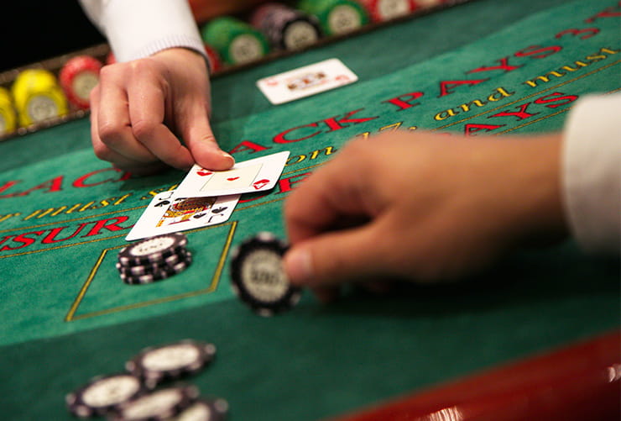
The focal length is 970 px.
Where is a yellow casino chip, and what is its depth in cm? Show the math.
Position in the image: (38, 97)
Endpoints: (22, 71), (52, 118)
Size in the image = √((52 - 22)² + (118 - 71)²) = 56 px
True size ≈ 3.8 cm
Distance from the camera = focal length · true size / size in the image = 970 · 3.8 / 56 = 65.8 cm
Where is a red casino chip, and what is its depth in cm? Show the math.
Position in the image: (80, 79)
Endpoints: (75, 105), (85, 55)
Size in the image = √((85 - 75)² + (105 - 55)²) = 51 px
True size ≈ 3.6 cm
Distance from the camera = focal length · true size / size in the image = 970 · 3.6 / 51 = 68.5 cm
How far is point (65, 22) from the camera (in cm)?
85.2
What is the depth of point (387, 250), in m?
0.33
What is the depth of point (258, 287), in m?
0.35
